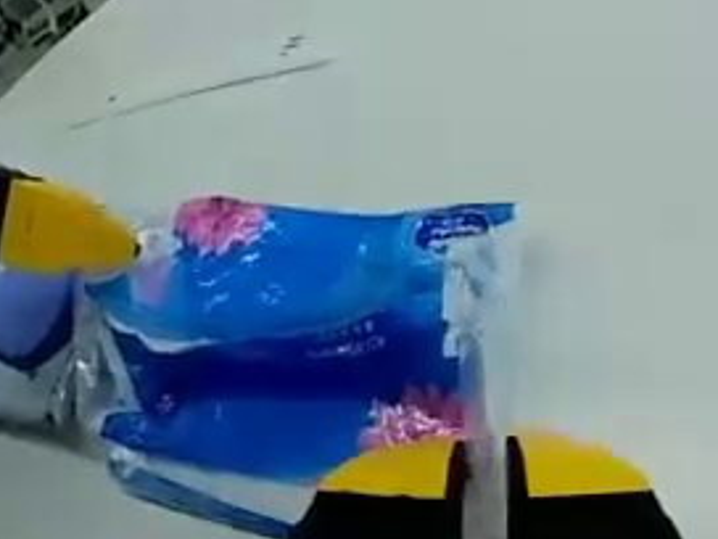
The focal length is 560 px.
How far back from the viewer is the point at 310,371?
0.15 meters

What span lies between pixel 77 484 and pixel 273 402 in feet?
0.33

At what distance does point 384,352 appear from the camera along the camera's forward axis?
5.38 inches

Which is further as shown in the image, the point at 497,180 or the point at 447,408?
the point at 497,180

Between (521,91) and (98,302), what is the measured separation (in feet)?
0.61

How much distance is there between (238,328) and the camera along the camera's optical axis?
6.41 inches

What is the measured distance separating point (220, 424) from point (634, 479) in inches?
4.58

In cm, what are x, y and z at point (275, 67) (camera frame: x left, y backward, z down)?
(5.6, -33.6, -12.6)

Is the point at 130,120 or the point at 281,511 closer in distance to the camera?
the point at 281,511

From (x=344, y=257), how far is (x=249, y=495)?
7.6 centimetres

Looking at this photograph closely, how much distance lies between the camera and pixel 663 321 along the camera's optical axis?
132mm

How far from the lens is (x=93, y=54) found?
2.065 feet

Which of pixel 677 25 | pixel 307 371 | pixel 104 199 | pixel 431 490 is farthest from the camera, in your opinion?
pixel 104 199

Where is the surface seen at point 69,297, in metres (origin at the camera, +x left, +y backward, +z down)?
(0.136, -0.236, 0.017)

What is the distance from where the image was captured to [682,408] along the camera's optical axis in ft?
0.38

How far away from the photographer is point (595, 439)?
4.82 inches

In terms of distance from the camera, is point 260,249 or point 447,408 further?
point 260,249

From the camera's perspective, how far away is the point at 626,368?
0.13 m

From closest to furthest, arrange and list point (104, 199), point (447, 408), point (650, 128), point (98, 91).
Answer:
point (447, 408), point (650, 128), point (104, 199), point (98, 91)

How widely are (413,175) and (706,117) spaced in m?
0.11

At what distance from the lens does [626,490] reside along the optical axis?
3.11 inches

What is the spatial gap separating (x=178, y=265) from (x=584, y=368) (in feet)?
0.44

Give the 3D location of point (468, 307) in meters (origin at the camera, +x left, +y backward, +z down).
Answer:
(-0.027, -0.138, 0.010)
